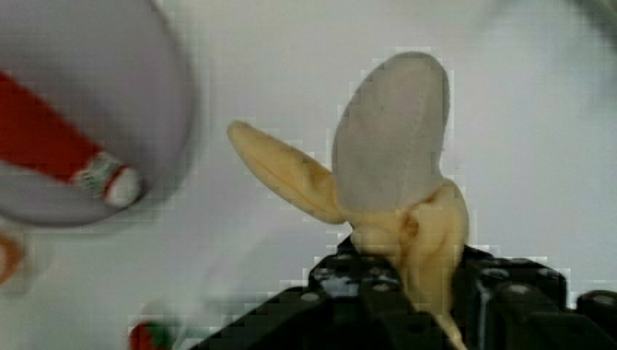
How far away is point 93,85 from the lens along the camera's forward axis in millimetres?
390

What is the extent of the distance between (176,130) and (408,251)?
0.293 metres

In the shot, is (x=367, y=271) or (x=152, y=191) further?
(x=152, y=191)

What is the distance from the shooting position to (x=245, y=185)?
401mm

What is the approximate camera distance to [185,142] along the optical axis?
0.402m

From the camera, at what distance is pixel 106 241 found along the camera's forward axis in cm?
40.8

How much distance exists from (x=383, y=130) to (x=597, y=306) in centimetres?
8.5

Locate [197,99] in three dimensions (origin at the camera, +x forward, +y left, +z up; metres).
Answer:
(0.399, 0.105, 0.062)

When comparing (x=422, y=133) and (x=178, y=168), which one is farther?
(x=178, y=168)

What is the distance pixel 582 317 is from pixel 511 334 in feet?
0.085

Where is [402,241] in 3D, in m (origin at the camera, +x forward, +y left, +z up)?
(0.165, -0.032, -0.026)

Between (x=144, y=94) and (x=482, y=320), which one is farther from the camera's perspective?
(x=144, y=94)

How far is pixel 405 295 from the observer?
0.110 meters

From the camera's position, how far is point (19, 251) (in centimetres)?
40.8

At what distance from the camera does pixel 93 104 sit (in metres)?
0.391

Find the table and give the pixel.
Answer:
(537, 146)

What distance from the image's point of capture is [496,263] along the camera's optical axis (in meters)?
0.136
